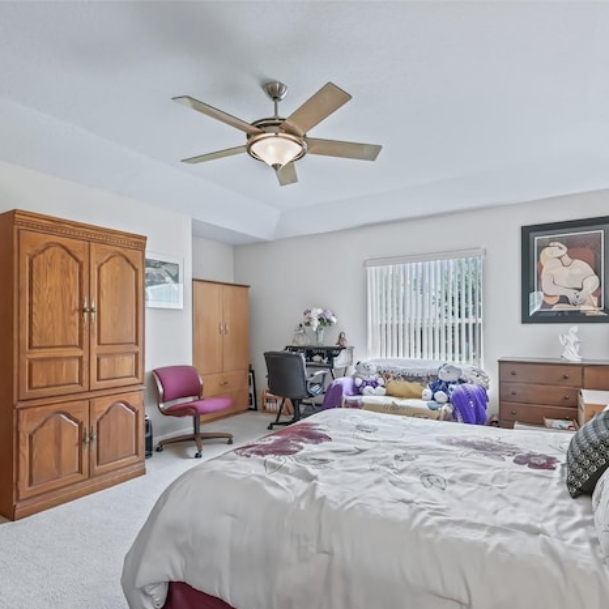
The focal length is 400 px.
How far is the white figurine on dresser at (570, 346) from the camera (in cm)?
393.6
